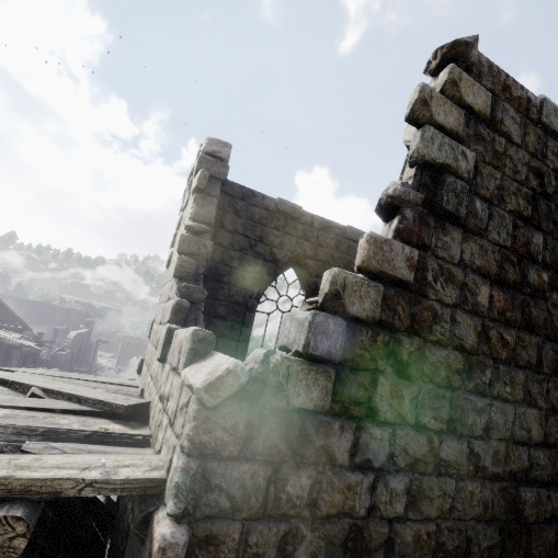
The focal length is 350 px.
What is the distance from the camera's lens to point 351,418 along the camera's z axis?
2.92 m

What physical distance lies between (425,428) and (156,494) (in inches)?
96.6

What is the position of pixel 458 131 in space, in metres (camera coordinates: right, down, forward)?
(1.86, -1.52, 3.70)

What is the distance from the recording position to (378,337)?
3.11m

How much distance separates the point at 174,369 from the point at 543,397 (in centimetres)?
423

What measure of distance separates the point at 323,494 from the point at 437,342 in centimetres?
177

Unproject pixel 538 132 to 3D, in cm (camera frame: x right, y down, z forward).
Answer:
(317, -178, 434)

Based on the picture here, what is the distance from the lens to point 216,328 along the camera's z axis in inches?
320

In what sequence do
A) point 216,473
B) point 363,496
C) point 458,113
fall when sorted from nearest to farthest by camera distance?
point 216,473, point 363,496, point 458,113

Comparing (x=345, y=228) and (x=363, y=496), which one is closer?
(x=363, y=496)

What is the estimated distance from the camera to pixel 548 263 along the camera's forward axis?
4.22 m

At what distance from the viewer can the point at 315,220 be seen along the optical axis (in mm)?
9455

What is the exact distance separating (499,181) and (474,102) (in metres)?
0.89

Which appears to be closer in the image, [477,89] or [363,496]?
[363,496]

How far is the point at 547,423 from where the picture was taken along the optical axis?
3.97 metres

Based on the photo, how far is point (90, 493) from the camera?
245cm

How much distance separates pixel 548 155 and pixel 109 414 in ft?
20.8

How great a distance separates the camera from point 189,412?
2.54 meters

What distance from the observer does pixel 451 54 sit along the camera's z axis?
3.84m

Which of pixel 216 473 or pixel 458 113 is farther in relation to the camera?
pixel 458 113

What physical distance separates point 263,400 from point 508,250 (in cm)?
326

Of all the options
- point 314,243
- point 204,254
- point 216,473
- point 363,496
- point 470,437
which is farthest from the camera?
point 314,243

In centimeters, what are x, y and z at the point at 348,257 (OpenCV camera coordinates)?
(192, -58, 977)
